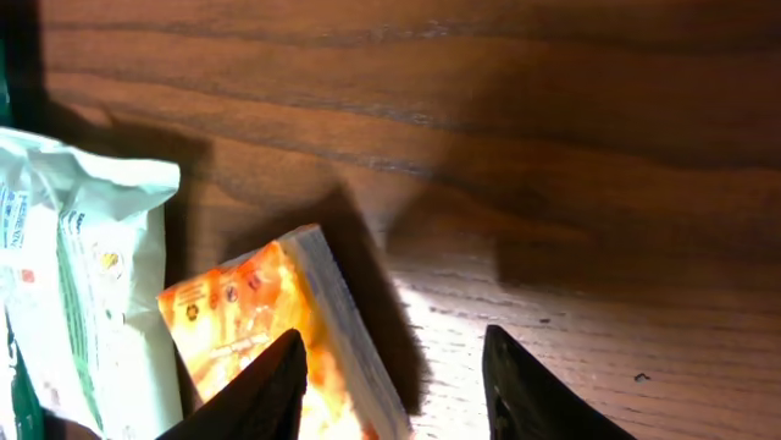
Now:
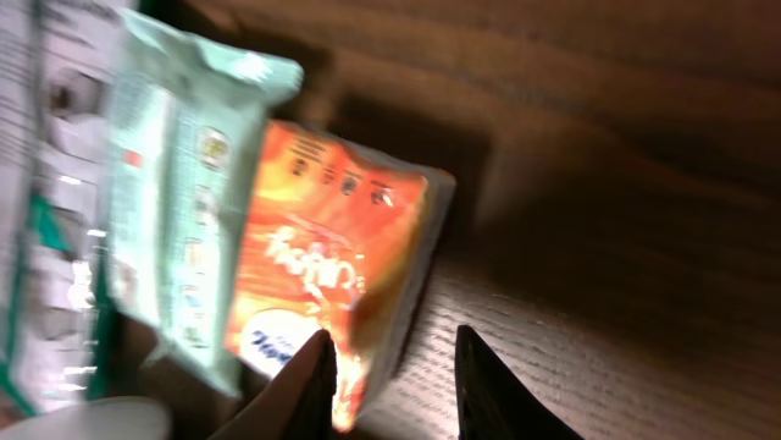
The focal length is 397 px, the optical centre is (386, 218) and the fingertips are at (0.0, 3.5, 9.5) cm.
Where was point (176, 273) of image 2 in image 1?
[100, 377]
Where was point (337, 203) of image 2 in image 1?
[232, 313]
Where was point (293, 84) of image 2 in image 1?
[175, 183]
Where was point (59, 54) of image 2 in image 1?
out of view
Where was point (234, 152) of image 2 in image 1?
[128, 260]
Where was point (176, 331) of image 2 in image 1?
[112, 431]
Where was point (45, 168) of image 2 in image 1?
out of view
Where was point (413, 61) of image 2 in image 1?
[284, 144]
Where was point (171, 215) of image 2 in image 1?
[81, 324]
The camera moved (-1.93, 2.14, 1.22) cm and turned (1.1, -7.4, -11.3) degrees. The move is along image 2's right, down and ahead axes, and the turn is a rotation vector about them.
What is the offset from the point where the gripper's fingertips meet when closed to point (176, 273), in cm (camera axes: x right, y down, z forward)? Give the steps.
Same point in image 1: (100, 377)
Lens distortion: small
Corrected for the turn = (100, 377) rotated by (-1.1, 7.4, 11.3) degrees = (146, 322)
Shift in y = 322 − 273 = 49 px
Pixels from centre = 322 − 218 = 104 px
Depth = (focal length × move down − pixels from centre × move ahead) / shift = (397 × 2.14 − 104 × 1.22) / 49 = (849.58 − 126.88) / 49 = 722.7 / 49 = 14.7 cm
Right of the camera = (x − centre x) × depth / focal length = (176 − 386) × 14.7 / 397 = -7.8 cm
Down from the camera = (y − centre y) × depth / focal length = (273 − 218) × 14.7 / 397 = 2.0 cm
Offset = (right, down, depth) − fingertips = (-7.8, 2.0, 14.7) − (0.0, 3.5, 9.5) = (-7.8, -1.5, 5.2) cm
If I closed now, would that point be between the fingertips? no
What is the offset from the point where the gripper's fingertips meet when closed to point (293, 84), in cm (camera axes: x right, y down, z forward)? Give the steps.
Same point in image 1: (175, 183)
Lens distortion: small
Corrected for the turn = (175, 183) rotated by (-1.1, 7.4, 11.3) degrees = (246, 159)
Shift in y = 159 − 84 = 75 px
Pixels from centre = 159 − 218 = -59 px
Depth = (focal length × move down − pixels from centre × move ahead) / shift = (397 × 2.14 − (-59) × 1.22) / 75 = (849.58 − (-71.98)) / 75 = 921.56 / 75 = 12.3 cm
Right of the camera = (x − centre x) × depth / focal length = (293 − 386) × 12.3 / 397 = -2.9 cm
Down from the camera = (y − centre y) × depth / focal length = (84 − 218) × 12.3 / 397 = -4.2 cm
Offset = (right, down, depth) − fingertips = (-2.9, -4.2, 12.3) − (0.0, 3.5, 9.5) = (-2.9, -7.7, 2.8) cm
If I closed now, would that point be between the fingertips? no
